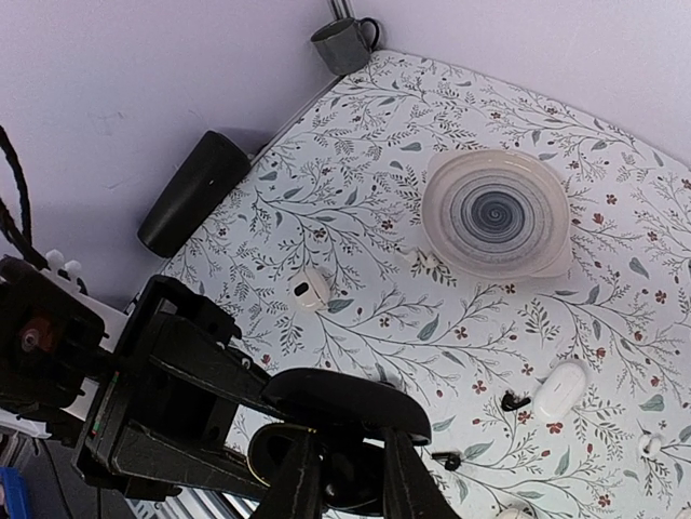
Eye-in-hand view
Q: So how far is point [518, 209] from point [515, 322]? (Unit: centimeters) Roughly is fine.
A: ~14 centimeters
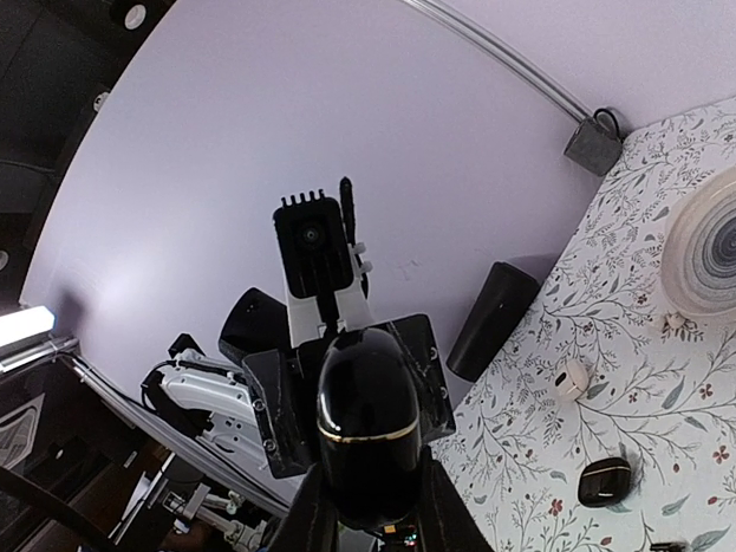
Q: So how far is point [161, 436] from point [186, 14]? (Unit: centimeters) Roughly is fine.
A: ~89 centimeters
